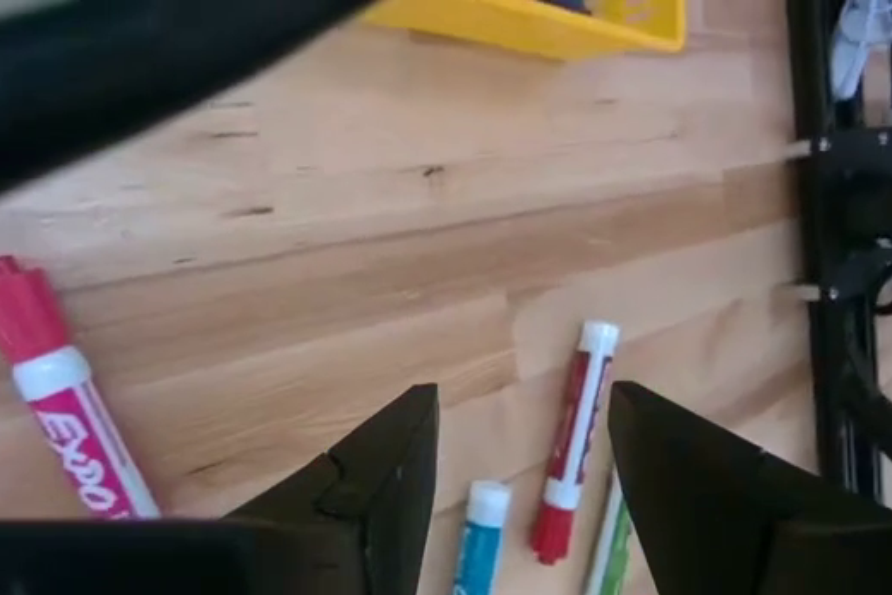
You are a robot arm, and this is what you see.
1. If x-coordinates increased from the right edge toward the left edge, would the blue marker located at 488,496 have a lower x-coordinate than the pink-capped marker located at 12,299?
yes
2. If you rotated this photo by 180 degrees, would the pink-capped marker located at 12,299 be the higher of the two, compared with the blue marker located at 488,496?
no
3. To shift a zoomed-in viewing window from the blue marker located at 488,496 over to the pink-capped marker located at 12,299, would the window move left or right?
left
